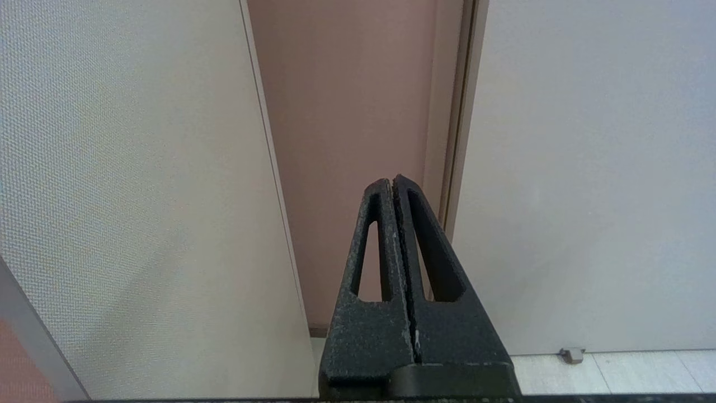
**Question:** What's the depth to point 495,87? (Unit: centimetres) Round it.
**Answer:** roughly 53 cm

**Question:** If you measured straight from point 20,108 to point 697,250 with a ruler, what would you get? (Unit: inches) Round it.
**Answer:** roughly 37 in

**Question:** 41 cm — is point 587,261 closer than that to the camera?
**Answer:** no

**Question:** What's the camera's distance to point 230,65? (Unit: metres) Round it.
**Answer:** roughly 0.42 m

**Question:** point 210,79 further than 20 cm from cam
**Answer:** yes

